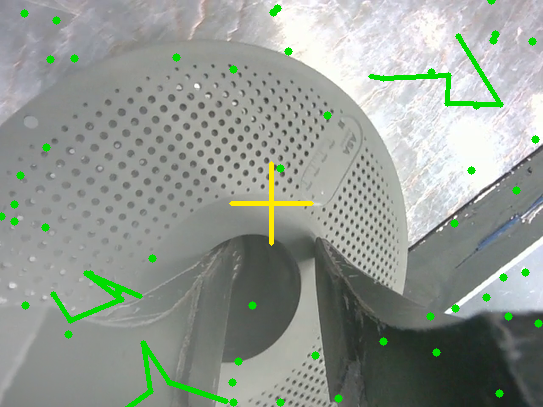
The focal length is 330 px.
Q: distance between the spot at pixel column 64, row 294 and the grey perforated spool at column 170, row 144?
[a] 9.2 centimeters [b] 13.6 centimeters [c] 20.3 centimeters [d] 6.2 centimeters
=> d
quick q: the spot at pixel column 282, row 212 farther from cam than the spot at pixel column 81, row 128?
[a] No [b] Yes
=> b
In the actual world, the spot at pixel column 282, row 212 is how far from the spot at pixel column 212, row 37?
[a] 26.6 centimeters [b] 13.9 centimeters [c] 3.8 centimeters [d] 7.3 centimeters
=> b
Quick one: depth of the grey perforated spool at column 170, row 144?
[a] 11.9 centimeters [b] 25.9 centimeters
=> a
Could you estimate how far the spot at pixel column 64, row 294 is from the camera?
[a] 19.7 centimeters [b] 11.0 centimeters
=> b
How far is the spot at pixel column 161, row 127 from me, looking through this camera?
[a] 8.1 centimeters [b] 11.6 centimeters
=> b
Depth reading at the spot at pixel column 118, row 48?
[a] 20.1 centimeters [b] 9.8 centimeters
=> a
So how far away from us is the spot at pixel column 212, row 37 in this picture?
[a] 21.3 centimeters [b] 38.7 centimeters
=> a
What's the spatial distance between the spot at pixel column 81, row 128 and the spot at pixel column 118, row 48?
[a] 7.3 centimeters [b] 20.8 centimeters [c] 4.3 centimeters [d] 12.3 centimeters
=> d
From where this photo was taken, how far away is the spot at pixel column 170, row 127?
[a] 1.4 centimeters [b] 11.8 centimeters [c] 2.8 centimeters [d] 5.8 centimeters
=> b
